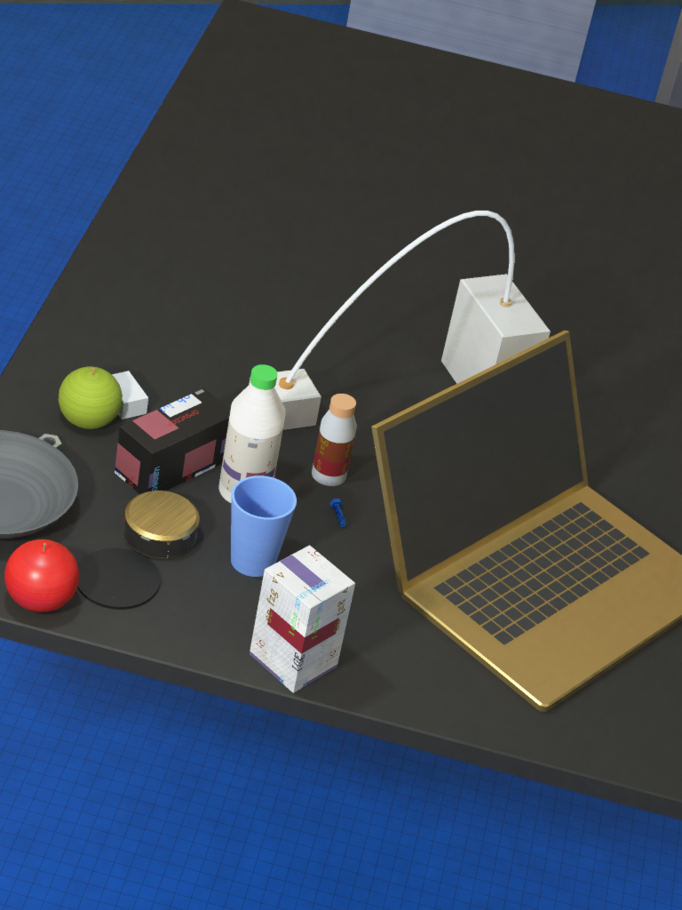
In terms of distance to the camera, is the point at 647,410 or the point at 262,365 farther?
the point at 647,410

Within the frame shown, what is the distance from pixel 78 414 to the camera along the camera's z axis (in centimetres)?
240.2

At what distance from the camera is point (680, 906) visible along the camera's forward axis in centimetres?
309.8

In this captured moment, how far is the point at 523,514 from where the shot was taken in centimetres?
241.4

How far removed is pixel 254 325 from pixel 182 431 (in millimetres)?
344

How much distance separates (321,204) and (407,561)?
0.794 metres

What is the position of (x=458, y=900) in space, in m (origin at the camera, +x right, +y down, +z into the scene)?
(0.178, 0.673, 3.040)

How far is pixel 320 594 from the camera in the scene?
6.872ft

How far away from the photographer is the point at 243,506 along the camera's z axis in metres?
2.284

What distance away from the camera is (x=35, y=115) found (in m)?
4.566

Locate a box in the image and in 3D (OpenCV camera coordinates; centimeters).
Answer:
[172, 443], at (-19.5, -1.4, 233.3)

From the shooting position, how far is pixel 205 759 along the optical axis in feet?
10.422

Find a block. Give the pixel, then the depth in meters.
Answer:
[130,396], 2.460 meters

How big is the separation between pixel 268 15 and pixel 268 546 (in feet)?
4.441

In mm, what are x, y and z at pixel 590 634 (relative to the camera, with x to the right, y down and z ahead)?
(284, 204, 2284)

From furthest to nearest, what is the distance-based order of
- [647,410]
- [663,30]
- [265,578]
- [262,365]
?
[663,30] → [647,410] → [262,365] → [265,578]

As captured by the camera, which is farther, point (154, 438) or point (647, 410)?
point (647, 410)

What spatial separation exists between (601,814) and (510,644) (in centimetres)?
105.6

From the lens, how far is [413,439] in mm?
2261
